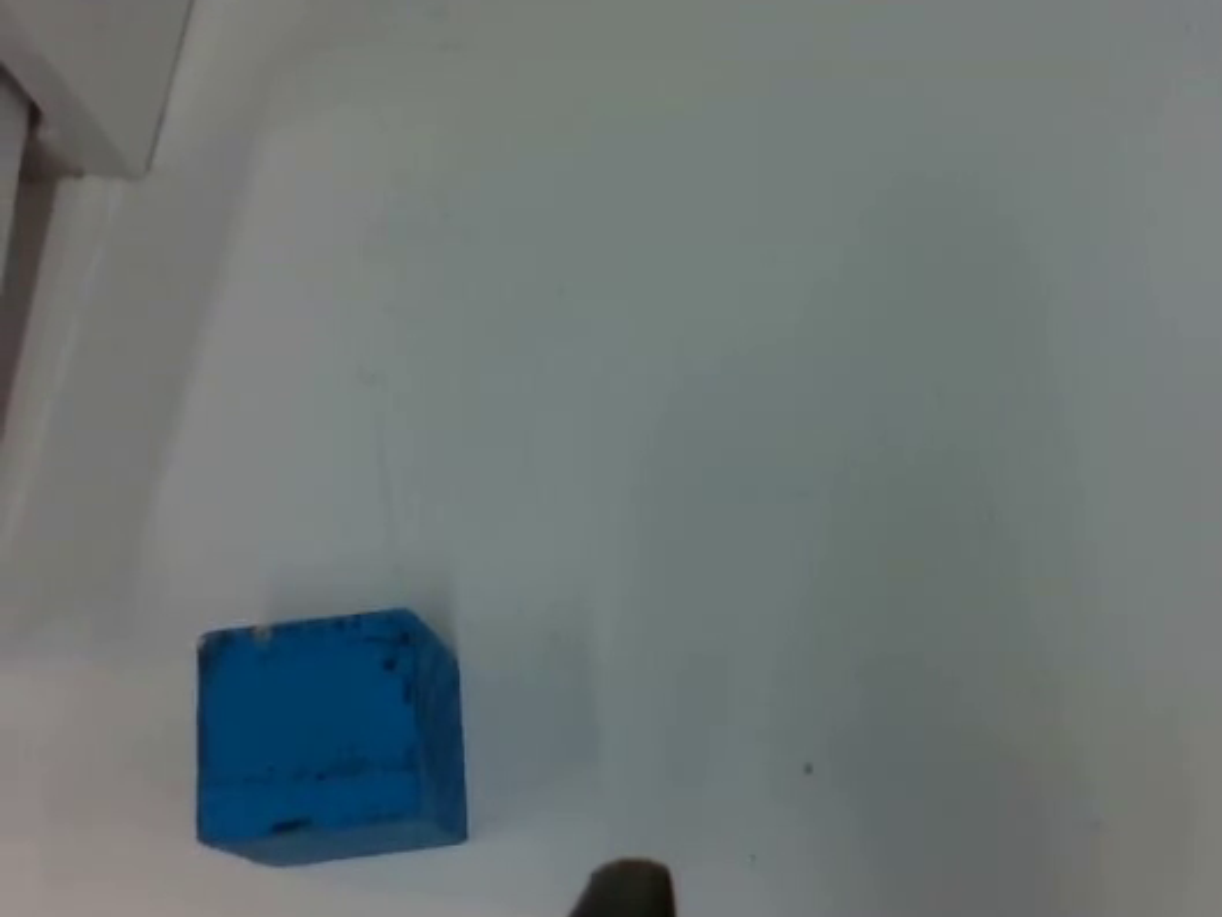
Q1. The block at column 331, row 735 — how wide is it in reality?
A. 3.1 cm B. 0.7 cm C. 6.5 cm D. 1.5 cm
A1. C.

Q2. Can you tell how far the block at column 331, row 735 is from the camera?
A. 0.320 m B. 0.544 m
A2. A.

